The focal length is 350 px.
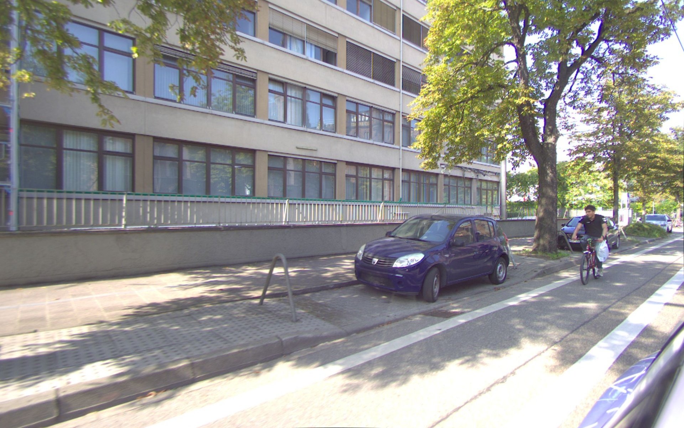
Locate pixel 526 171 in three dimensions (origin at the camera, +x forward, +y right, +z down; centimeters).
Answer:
(5103, 2727, -533)

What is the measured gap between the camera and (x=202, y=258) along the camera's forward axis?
27.3 feet

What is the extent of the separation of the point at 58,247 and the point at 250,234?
3890mm

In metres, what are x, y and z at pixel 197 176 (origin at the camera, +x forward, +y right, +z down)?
(17.66, -6.97, -1.63)

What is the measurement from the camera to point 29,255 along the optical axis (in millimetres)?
6311

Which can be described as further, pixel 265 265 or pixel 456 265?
pixel 265 265

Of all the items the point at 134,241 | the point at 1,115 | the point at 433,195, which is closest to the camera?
the point at 134,241

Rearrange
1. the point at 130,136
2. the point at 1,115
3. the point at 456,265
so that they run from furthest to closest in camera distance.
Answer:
the point at 130,136
the point at 1,115
the point at 456,265

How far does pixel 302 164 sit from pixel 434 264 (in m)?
15.7

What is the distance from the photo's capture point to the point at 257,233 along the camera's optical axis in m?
9.23

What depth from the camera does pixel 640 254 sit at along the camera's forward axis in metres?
13.0

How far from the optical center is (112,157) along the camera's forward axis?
15.3 m

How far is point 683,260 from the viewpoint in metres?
10.9

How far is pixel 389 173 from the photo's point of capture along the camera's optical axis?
101 feet

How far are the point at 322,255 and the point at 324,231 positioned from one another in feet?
2.35

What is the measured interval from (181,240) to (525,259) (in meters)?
9.52

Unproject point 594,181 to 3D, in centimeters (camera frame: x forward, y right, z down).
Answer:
(4311, 3137, -339)

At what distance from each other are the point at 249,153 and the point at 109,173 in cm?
666

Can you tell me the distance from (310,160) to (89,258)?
16.0 metres

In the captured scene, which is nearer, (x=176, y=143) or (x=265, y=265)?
(x=265, y=265)

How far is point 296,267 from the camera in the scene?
8.57m

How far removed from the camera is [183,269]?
7.93 meters

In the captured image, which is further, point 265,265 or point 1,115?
point 1,115
